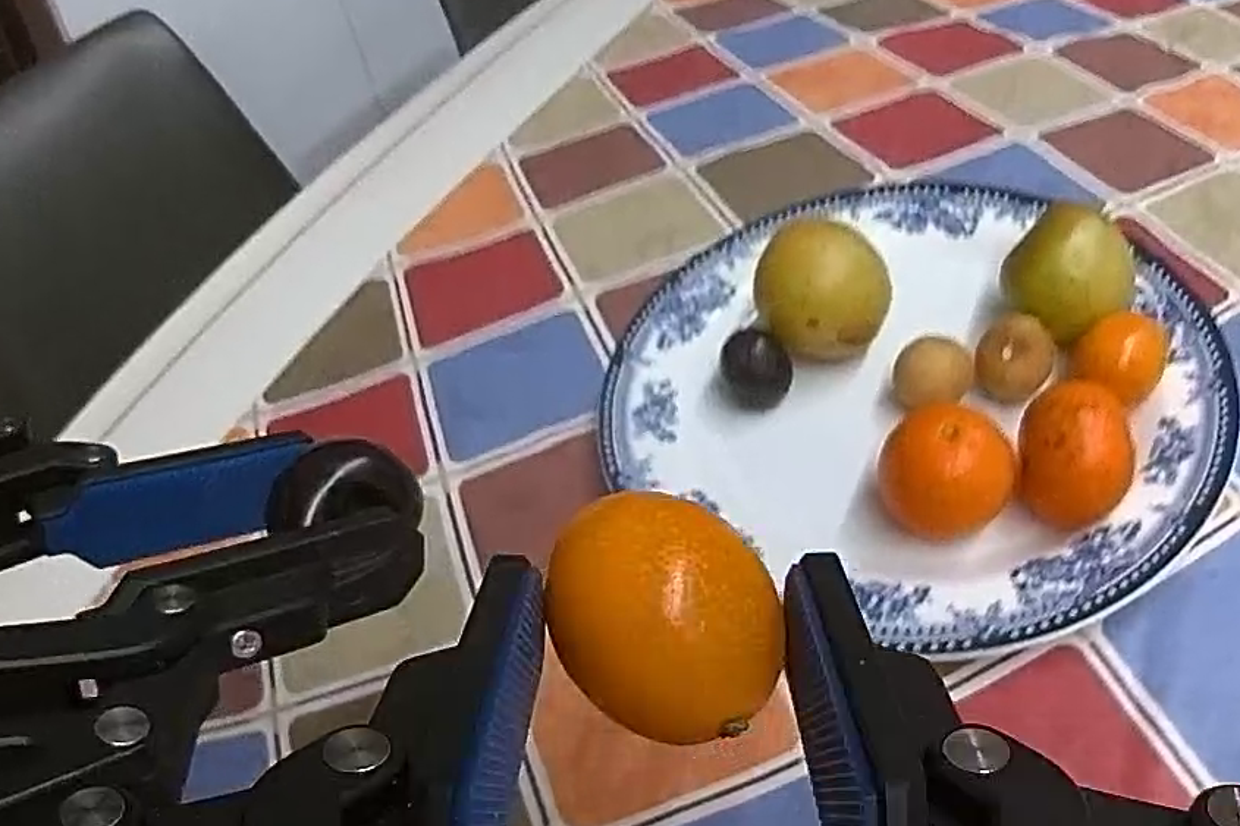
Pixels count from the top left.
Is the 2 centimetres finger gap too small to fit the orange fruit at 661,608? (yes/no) Yes.
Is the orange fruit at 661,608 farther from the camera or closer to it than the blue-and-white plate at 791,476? Closer.
